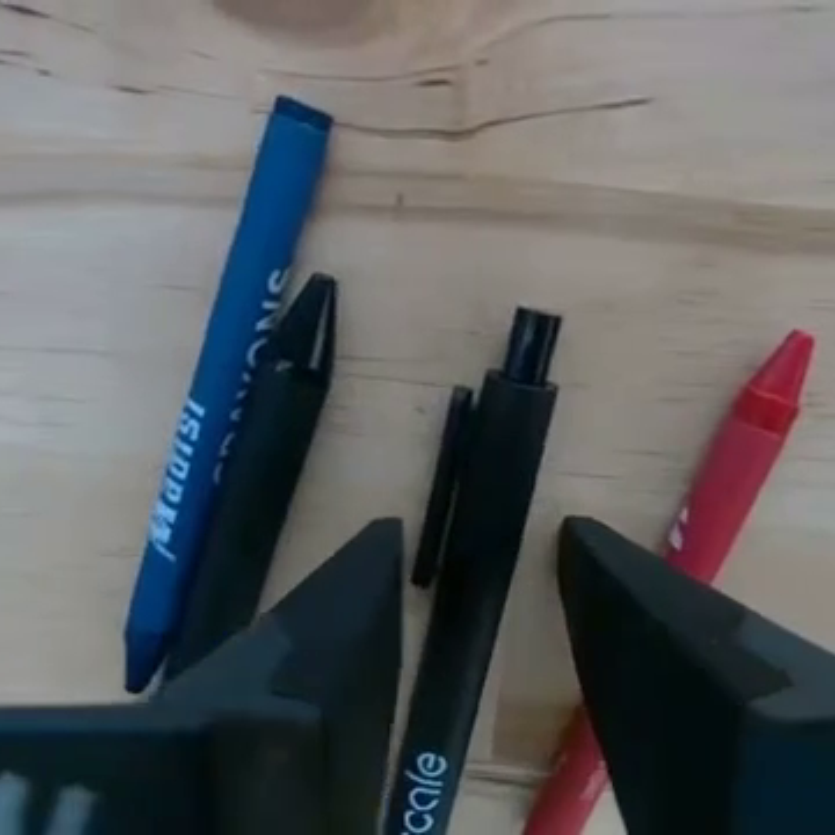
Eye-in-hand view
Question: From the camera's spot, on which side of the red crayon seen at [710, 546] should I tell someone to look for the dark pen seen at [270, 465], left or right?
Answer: left

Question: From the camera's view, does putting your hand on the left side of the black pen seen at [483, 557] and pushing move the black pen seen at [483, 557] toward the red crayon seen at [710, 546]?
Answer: yes

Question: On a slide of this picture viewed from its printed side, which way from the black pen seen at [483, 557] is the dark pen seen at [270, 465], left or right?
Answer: left

